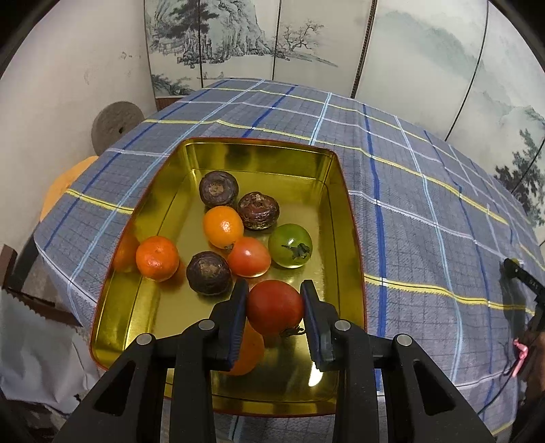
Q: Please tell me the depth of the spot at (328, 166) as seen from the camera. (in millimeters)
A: Approx. 223 millimeters
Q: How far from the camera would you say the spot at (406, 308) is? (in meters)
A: Approx. 0.161 meters
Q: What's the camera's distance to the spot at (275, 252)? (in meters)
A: Approx. 0.161 meters
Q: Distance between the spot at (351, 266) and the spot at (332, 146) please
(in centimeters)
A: Approx. 22.5 centimeters
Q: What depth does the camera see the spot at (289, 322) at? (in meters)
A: Approx. 0.096 meters
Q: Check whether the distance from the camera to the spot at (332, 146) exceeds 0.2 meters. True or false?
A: True
